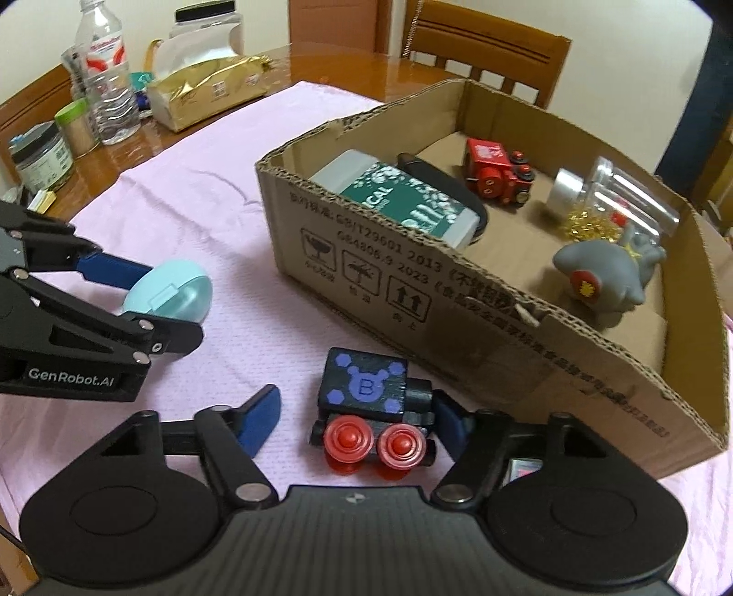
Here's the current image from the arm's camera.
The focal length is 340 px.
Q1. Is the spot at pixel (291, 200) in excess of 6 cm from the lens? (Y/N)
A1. Y

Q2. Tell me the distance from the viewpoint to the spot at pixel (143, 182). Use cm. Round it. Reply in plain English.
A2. 26 cm.

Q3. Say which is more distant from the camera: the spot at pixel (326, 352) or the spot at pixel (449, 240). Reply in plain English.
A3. The spot at pixel (326, 352) is the more distant one.

